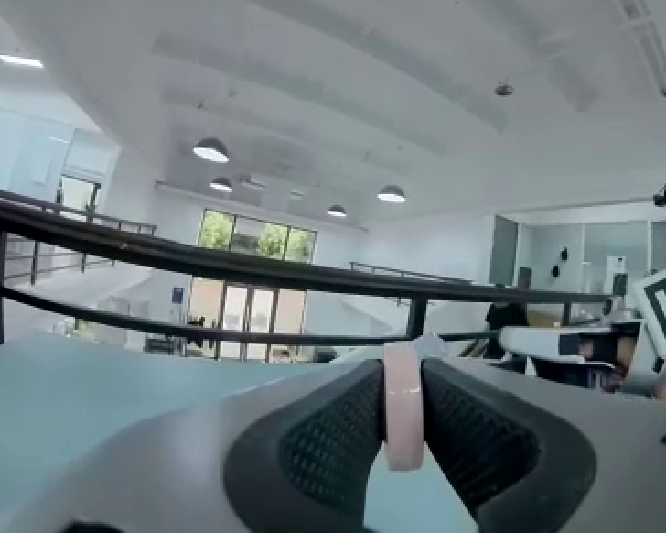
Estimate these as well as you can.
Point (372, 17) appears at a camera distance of 7.4 feet.
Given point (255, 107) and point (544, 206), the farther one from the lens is point (255, 107).
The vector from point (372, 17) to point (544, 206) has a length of 11.5 feet.
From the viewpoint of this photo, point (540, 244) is 14.8 feet away.
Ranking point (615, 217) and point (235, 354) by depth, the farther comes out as point (235, 354).
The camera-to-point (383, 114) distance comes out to 13.9 feet.
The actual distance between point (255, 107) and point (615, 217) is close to 22.0 feet.
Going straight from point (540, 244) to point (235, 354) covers 26.0 feet.
